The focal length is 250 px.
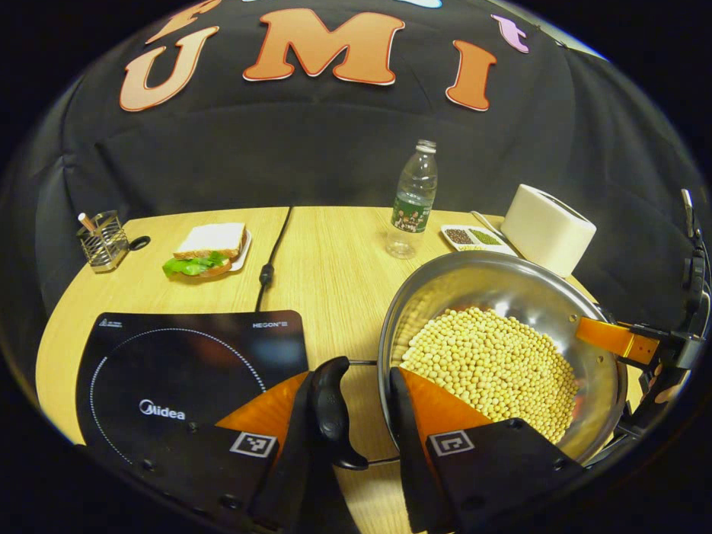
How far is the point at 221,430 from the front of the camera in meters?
0.062

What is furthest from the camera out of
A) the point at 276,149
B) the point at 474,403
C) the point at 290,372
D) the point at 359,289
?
the point at 276,149

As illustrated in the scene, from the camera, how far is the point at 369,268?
40.2 centimetres

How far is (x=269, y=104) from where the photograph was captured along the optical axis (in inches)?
16.33

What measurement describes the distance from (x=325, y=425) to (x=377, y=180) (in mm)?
608

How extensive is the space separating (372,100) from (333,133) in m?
0.134

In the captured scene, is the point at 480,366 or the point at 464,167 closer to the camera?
the point at 480,366

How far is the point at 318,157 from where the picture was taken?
53.4 cm

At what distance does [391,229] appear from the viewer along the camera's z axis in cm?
43.2

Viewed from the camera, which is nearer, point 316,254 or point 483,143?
point 316,254

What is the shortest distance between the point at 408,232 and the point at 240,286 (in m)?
0.290

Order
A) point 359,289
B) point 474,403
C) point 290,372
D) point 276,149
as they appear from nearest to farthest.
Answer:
point 474,403, point 290,372, point 359,289, point 276,149

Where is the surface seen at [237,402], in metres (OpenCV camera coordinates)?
(-0.102, 0.134, 0.161)

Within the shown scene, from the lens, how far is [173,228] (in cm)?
44.6

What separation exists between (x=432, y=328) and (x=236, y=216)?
0.505m

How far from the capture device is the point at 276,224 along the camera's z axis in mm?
496

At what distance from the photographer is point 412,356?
19.5 centimetres

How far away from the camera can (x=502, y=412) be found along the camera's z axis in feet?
0.485

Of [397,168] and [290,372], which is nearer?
[290,372]

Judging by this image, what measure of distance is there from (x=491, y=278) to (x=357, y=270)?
210 mm

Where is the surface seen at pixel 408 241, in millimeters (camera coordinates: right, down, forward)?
(93, -52, 420)

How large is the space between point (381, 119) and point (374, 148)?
8.6 cm

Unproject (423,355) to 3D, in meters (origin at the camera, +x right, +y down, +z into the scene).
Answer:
(0.060, 0.089, 0.197)
